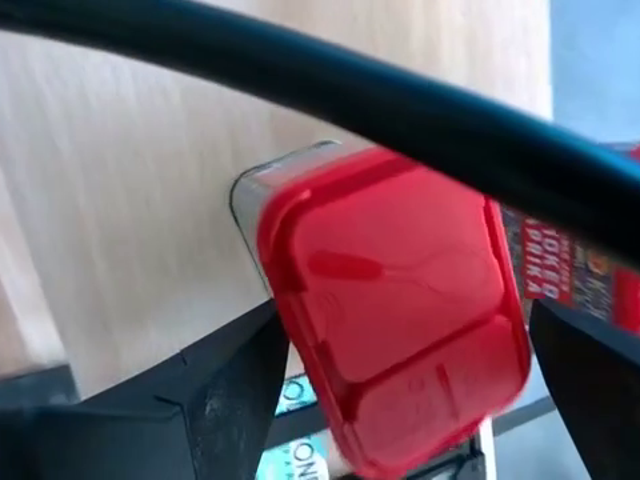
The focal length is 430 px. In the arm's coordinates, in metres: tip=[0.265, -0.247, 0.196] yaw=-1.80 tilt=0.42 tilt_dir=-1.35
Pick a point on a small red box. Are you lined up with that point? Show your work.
Small red box: at (391, 314)
Going straight down, the gripper lands at: (413, 315)
Error right in the image ≈ -0.013 m
Error up in the image ≈ 0.007 m
Image right, in the arm's axes = (cos(yaw), sin(yaw)) = (cos(-1.80), sin(-1.80)) = (-0.227, -0.974)
Image up, in the arm's axes = (-sin(yaw), cos(yaw)) = (0.974, -0.227)
Move = error right × image right + error up × image up = -0.013 × (-0.227, -0.974) + 0.007 × (0.974, -0.227) = (0.010, 0.011) m
Goal = tip + move = (0.265, -0.247) + (0.010, 0.011) = (0.275, -0.236) m
Length of the move = √(0.010² + 0.011²) = 0.015 m
Lined up (within 0.02 m)? 0.015 < 0.02, so yes
